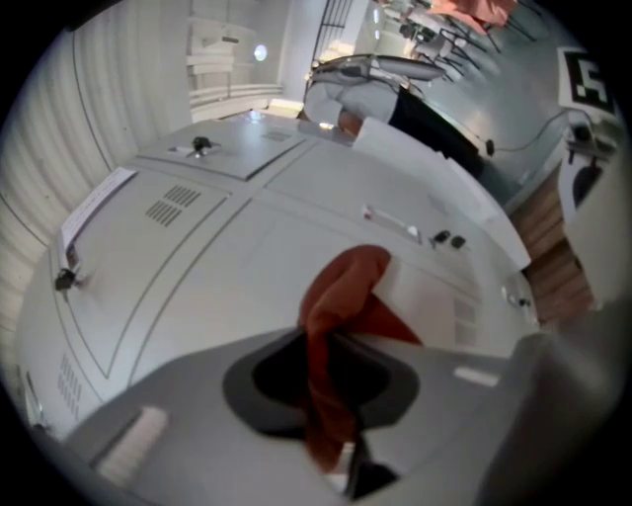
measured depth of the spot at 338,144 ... 36.1 cm
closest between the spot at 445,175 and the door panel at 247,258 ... The door panel at 247,258
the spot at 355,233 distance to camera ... 18.4 cm
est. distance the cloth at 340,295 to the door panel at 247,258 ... 9.3 cm
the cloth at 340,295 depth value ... 10.3 cm
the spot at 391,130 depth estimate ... 50.6 cm
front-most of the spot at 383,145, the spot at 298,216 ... The spot at 298,216
